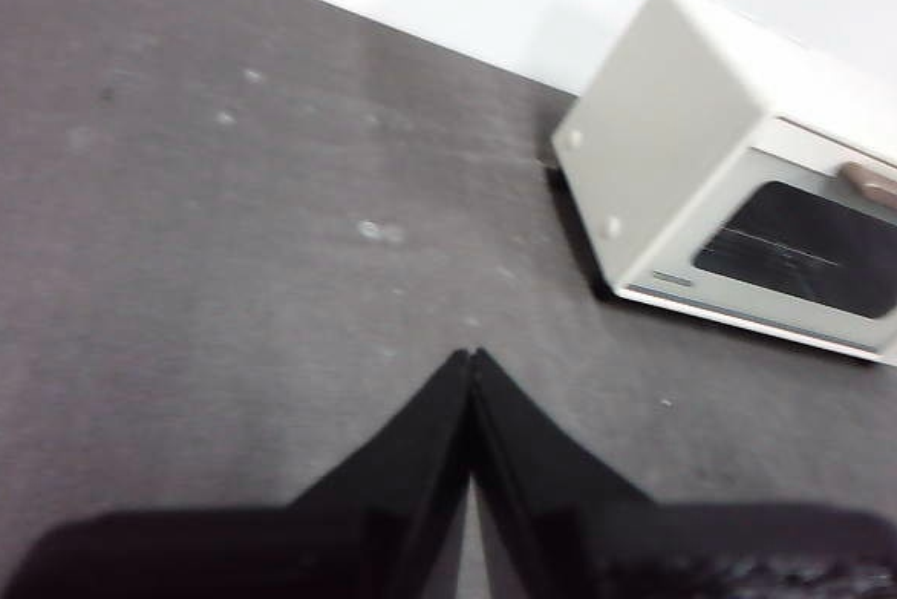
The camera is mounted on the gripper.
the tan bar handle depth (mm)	450
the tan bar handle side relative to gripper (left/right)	right
